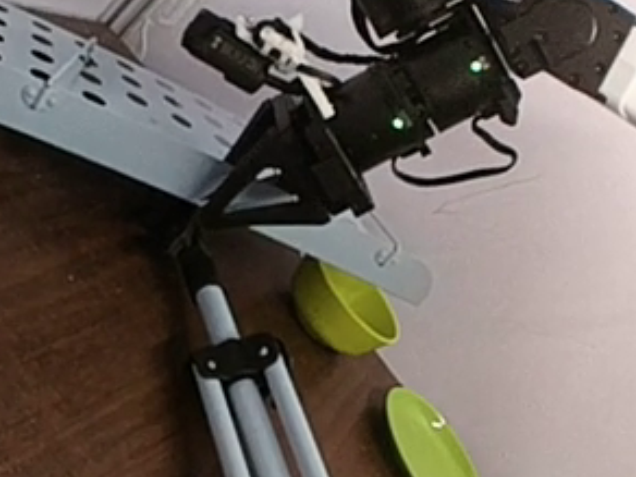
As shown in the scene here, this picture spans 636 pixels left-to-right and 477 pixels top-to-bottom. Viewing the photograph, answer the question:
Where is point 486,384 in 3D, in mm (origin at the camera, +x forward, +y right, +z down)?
(779, 186, 154)

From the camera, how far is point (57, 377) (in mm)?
352

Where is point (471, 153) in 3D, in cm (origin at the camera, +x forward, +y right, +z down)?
(76.2, 16.1, -9.1)

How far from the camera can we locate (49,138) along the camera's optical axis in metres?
0.438

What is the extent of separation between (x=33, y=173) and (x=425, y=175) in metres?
0.436

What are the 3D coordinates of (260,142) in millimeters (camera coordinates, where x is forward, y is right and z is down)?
(441, -34, -58)

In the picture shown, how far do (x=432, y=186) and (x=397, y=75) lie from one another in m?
0.336

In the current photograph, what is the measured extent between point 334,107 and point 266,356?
6.01 inches

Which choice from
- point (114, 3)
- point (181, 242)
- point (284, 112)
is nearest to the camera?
point (284, 112)

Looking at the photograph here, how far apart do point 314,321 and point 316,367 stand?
0.130 ft

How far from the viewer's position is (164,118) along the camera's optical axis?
1.618 feet

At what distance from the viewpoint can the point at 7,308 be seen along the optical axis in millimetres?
357

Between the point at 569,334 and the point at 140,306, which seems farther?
the point at 569,334

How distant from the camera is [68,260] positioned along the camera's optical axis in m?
0.429

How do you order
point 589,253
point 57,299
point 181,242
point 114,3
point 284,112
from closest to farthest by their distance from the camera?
point 57,299 < point 284,112 < point 181,242 < point 589,253 < point 114,3

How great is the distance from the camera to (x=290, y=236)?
51.9 cm

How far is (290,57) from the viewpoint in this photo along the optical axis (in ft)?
1.374

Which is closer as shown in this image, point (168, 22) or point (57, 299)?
point (57, 299)

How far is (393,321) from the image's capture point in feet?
2.225

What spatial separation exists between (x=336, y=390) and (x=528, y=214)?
0.296 meters

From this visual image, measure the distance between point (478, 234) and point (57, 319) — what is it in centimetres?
49.8

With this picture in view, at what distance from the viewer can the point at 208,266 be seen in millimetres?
504

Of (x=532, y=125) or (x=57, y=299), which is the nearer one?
(x=57, y=299)
